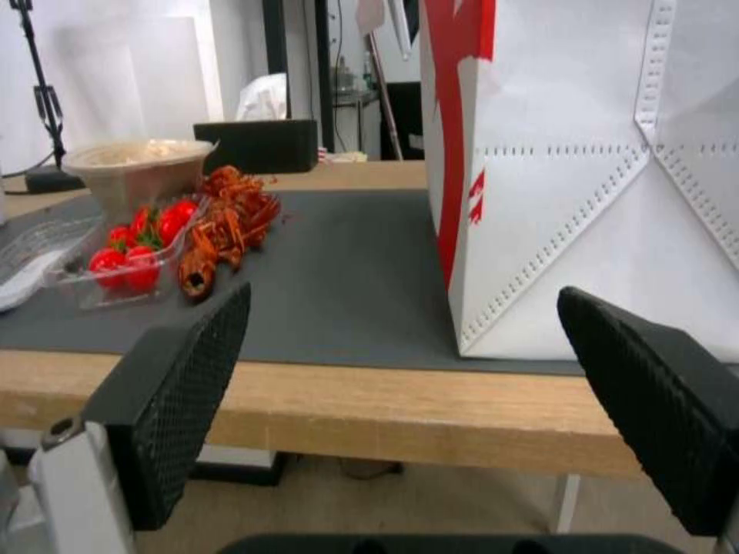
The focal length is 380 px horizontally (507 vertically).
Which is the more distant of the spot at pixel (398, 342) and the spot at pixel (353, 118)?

The spot at pixel (353, 118)

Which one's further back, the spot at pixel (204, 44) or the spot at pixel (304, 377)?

The spot at pixel (204, 44)

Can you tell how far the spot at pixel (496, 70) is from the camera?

18.2cm

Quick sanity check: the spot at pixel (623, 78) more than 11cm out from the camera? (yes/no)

Yes

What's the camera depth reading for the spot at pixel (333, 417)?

19.9cm

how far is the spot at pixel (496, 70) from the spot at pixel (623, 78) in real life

6.4cm

